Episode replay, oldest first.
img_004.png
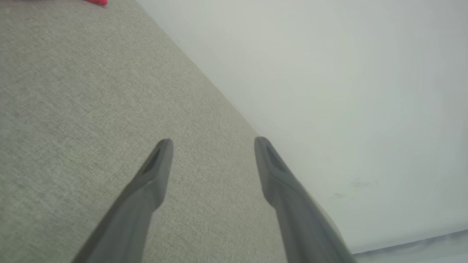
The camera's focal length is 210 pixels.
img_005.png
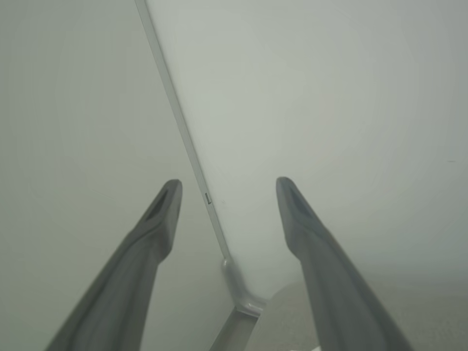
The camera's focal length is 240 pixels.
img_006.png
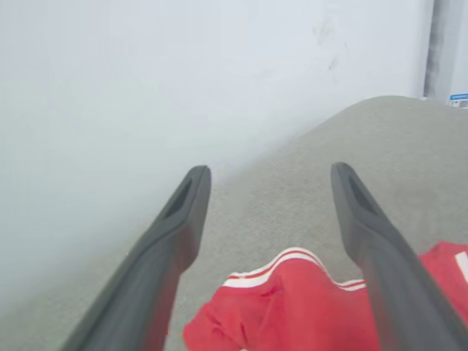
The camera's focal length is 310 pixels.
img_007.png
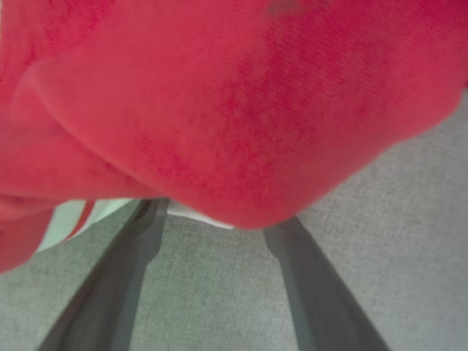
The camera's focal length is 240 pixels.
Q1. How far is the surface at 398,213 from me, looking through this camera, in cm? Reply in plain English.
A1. Its depth is about 9.5 centimetres.

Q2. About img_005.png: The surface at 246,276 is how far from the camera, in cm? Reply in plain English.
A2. The camera is 79.1 centimetres from the surface at 246,276.

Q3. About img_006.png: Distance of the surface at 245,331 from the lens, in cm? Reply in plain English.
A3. Looks like 21.1 centimetres.

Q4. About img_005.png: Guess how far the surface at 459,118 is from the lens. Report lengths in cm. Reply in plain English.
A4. Approximately 36.9 centimetres.

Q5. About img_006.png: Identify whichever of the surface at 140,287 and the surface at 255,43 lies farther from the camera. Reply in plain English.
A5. the surface at 255,43

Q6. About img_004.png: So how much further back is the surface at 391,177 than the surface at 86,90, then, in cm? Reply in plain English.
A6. 60.5 centimetres, approximately.

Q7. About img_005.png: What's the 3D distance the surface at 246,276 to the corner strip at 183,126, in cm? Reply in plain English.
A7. 52.2 centimetres or so.

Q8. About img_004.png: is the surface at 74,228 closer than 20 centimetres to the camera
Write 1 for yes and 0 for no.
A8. 1

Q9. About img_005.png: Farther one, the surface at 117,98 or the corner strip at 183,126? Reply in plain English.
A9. That's the corner strip at 183,126.

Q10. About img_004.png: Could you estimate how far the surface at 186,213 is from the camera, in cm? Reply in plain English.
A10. 21.5 centimetres.

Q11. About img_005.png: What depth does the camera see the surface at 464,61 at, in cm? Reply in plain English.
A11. Roughly 33.8 centimetres.

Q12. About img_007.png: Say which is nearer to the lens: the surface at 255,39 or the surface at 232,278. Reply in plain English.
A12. That's the surface at 255,39.

